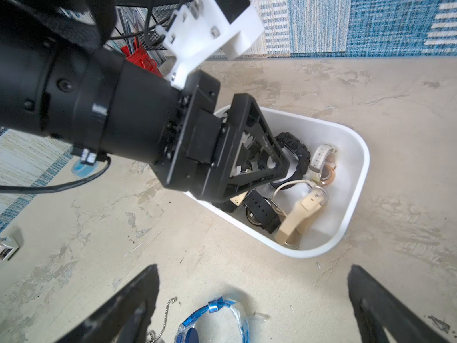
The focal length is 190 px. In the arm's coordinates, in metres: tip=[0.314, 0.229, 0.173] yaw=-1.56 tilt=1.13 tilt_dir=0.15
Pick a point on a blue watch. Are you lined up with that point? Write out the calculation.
Blue watch: pixel (214, 323)
Going straight down, the gripper lands at: (292, 306)
Gap right in the image ≈ -0.094 m
Gap up in the image ≈ -0.016 m
Image right, in the arm's axes = (cos(yaw), sin(yaw)) = (cos(-1.56), sin(-1.56)) = (0.011, -1.000)
Image up, in the arm's axes = (-sin(yaw), cos(yaw)) = (1.000, 0.011)
Move = gap right × image right + gap up × image up = -0.094 × (0.011, -1.000) + (-0.016) × (1.000, 0.011) = (-0.017, 0.094) m
Target = tip + move = (0.314, 0.229) + (-0.017, 0.094) = (0.297, 0.323) m
Distance to move = √((-0.017)² + 0.094²) = 0.096 m
Lined up (within 0.02 m)? 0.096 ≥ 0.02, so no
